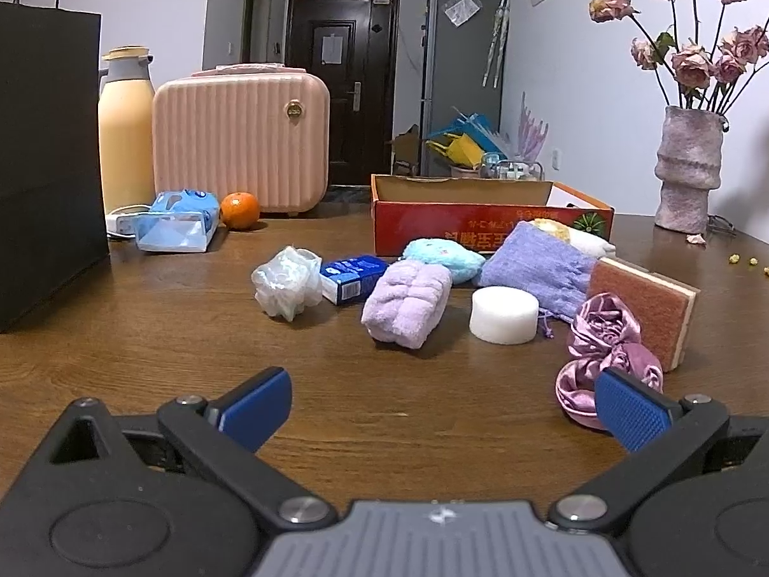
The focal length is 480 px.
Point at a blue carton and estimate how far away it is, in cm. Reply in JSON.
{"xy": [345, 281], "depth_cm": 45.5}
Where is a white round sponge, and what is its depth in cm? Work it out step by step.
Location: (505, 316)
Endpoints: (471, 312), (537, 319)
Size in the image = sqrt((537 - 471)^2 + (319 - 312)^2) = 66 px
Real size ≈ 5.8 cm
Depth = focal length * real size / size in the image = 480 * 5.8 / 66 = 42.2 cm
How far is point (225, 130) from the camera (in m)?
0.705
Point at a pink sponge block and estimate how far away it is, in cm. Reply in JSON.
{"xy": [406, 304], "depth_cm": 38.2}
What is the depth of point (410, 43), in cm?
474.1
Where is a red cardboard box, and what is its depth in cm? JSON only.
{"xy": [473, 212], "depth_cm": 60.8}
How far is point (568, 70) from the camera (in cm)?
203.5
